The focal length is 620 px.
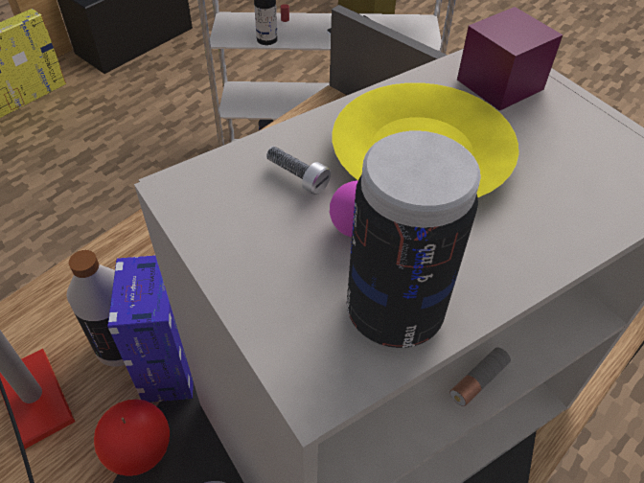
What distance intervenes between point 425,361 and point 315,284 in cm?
8.9

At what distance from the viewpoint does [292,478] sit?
1.365 feet

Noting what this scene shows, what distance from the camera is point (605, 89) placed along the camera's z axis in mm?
2487

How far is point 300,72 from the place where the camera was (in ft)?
8.346

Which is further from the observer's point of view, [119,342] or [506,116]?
[119,342]

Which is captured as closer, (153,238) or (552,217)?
(552,217)

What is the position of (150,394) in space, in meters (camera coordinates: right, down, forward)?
(-0.209, 0.187, 0.752)

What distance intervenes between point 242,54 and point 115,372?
2.070 m

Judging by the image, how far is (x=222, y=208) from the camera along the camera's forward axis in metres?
0.462

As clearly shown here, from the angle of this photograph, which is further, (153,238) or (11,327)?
(11,327)

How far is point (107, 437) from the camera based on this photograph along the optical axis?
26.14 inches

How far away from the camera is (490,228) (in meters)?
0.453

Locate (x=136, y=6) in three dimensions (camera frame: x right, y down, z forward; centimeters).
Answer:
(-74.4, -94.3, 246.4)

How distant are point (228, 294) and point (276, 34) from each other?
4.887 feet

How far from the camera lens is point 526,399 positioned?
771 millimetres

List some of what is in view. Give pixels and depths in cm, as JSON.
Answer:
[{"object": "bolt", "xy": [310, 174], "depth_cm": 45.7}, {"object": "box", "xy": [148, 332], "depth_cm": 64.8}, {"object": "jar", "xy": [409, 235], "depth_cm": 30.4}, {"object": "battery", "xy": [480, 377], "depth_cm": 56.2}]

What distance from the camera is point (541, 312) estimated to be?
0.630 metres

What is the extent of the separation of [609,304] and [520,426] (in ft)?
0.664
